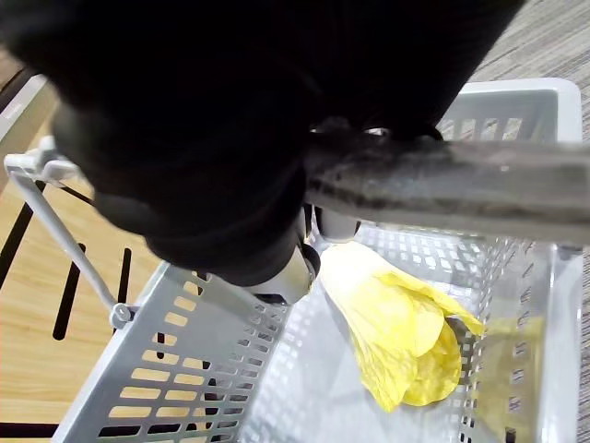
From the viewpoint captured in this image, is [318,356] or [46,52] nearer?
[46,52]

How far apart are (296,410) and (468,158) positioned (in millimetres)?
344

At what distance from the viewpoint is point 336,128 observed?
2.70 inches

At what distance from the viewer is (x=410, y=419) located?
0.885 feet

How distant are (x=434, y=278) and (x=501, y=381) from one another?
165mm

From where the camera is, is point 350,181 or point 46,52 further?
point 350,181

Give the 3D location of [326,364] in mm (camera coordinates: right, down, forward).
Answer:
(46, 154, 327)

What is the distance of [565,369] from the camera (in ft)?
0.373

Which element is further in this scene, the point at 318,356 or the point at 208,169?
the point at 318,356

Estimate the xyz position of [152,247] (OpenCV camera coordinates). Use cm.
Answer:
(-3.4, 0.4, 7.0)

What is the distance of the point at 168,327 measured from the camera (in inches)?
9.10

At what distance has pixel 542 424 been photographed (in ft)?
0.357

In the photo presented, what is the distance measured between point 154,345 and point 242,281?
0.585 ft

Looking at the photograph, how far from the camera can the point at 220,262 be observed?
74 mm

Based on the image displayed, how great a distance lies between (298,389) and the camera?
328 millimetres

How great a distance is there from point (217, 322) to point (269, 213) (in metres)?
0.235

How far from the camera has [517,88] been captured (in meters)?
0.189

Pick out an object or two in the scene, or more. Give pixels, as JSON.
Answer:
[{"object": "yellow vegetable", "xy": [395, 322]}]
